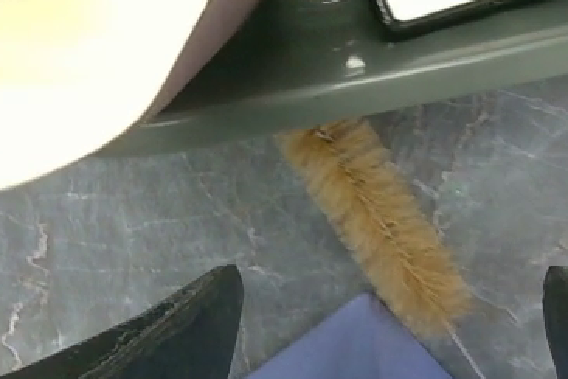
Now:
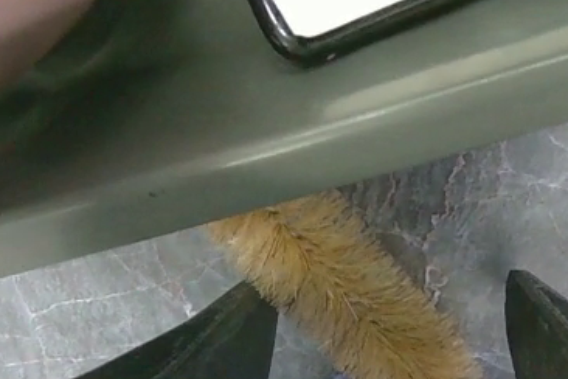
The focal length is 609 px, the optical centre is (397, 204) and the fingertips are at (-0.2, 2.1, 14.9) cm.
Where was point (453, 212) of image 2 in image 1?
[458, 170]
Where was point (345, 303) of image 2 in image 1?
[379, 228]
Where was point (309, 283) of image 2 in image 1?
[356, 208]
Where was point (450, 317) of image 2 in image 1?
[450, 252]
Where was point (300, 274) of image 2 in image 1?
[350, 200]
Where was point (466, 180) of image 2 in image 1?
[470, 147]
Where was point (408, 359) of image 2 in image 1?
[420, 280]
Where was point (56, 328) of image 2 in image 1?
[144, 242]
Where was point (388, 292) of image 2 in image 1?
[410, 223]
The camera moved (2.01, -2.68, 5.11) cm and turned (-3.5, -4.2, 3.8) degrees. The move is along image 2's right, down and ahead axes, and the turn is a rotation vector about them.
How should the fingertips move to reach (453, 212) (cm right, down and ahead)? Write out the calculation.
Match in image 1: (458, 170)
Lens distortion: small
Without the rotation = (458, 170) rotated by (3.5, 4.2, -3.8) degrees = (500, 126)
Parallax in y = 126 - 212 = -86 px
Pixels from centre = 126 - 204 = -78 px
Depth = (focal length × move down - pixels from centre × move ahead) / parallax = (609 × (-2.68) - (-78) × 5.11) / (-86) = (-1632.12 - (-398.58)) / (-86) = -1233.54 / (-86) = 14.3 cm
Right of the camera = (x - centre x) × depth / focal length = (453 - 397) × 14.3 / 609 = 1.3 cm
Down from the camera = (y - centre y) × depth / focal length = (212 - 204) × 14.3 / 609 = 0.2 cm
From the fingertips = (right, down, depth) - fingertips = (1.3, 0.2, 14.3) - (-0.2, 2.1, 14.9) = (1.5, -1.9, -0.6) cm
Between the fingers? maybe
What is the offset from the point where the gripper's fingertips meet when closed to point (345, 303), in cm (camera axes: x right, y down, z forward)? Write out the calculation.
Match in image 1: (379, 228)
Lens distortion: small
Without the rotation = (379, 228) rotated by (3.5, 4.2, -3.8) degrees = (424, 190)
Parallax in y = 190 - 303 = -113 px
Pixels from centre = 190 - 204 = -14 px
Depth = (focal length × move down - pixels from centre × move ahead) / parallax = (609 × (-2.68) - (-14) × 5.11) / (-113) = (-1632.12 - (-71.54)) / (-113) = -1560.58 / (-113) = 13.8 cm
Right of the camera = (x - centre x) × depth / focal length = (345 - 397) × 13.8 / 609 = -1.2 cm
Down from the camera = (y - centre y) × depth / focal length = (303 - 204) × 13.8 / 609 = 2.2 cm
From the fingertips = (right, down, depth) - fingertips = (-1.2, 2.2, 13.8) - (-0.2, 2.1, 14.9) = (-1.0, 0.1, -1.1) cm
Between the fingers? yes
